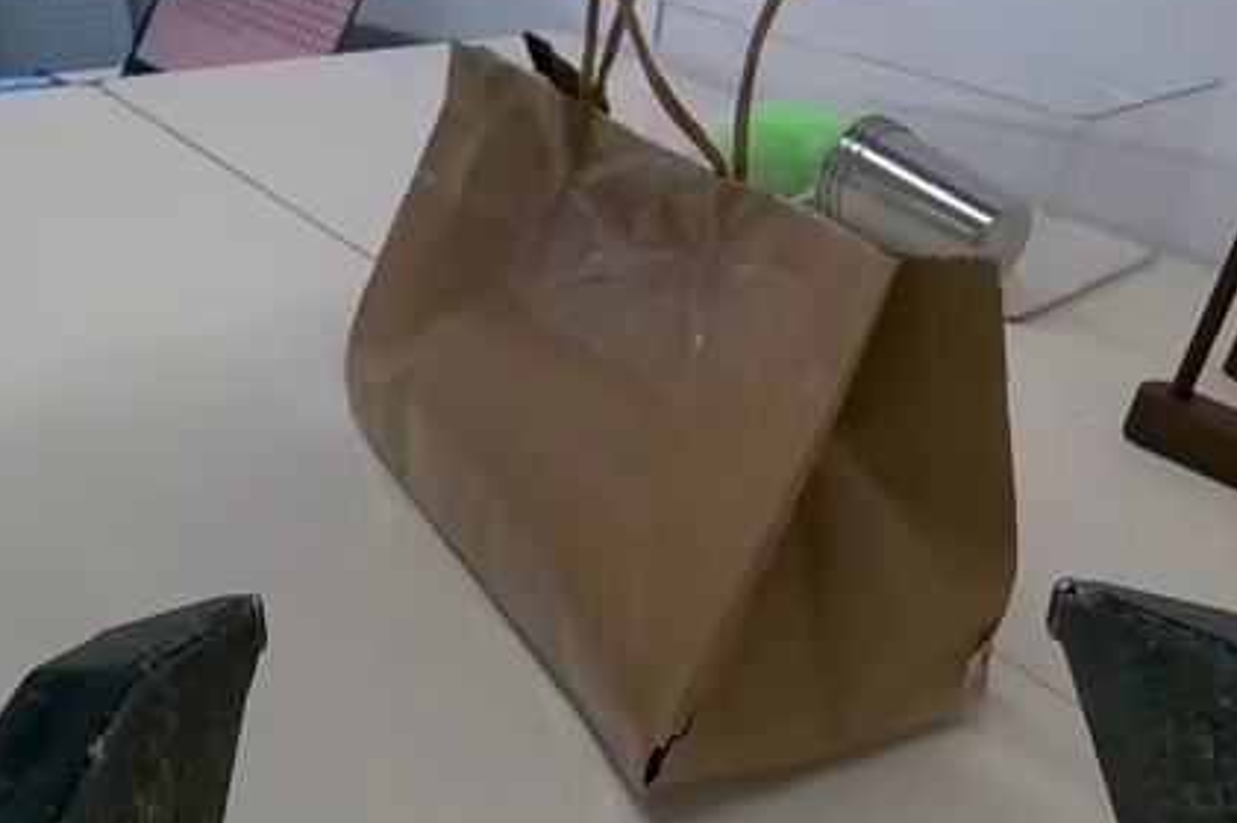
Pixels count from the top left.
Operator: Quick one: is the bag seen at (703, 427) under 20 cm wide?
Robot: Yes.
